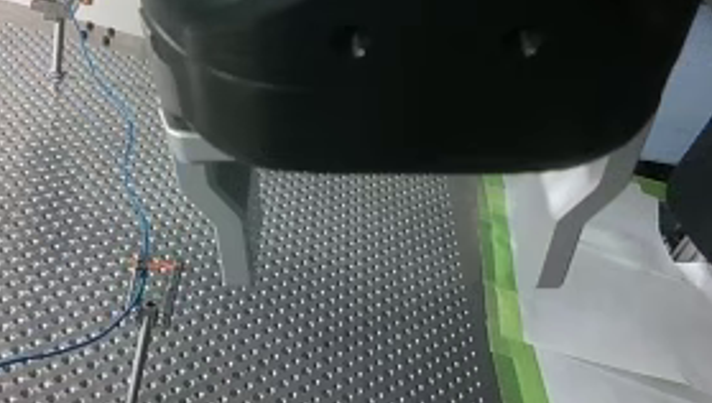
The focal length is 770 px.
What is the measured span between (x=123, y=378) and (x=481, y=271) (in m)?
0.432

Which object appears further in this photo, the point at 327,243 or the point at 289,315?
the point at 327,243

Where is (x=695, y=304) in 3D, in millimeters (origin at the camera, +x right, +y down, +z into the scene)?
(421, 129, 976)

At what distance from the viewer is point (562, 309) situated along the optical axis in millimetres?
883

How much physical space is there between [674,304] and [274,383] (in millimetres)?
548

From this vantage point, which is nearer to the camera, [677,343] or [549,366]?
[549,366]

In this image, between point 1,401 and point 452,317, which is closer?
point 1,401

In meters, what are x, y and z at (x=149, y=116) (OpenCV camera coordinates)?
(-0.253, -0.104, 0.946)

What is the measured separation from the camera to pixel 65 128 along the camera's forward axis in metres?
0.877

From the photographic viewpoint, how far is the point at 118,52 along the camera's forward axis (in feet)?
3.438

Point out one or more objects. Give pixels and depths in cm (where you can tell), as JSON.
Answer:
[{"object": "slim metal post", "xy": [139, 350], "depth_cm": 56.3}, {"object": "small clip", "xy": [151, 274]}]

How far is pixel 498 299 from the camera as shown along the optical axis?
86.2 cm

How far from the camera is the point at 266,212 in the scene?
0.862 metres

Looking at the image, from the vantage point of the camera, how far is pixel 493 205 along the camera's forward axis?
40.08 inches

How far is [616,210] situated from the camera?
3.639 ft

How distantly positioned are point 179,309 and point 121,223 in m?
0.130

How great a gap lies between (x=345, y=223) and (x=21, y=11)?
0.550 meters

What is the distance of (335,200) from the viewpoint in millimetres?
920
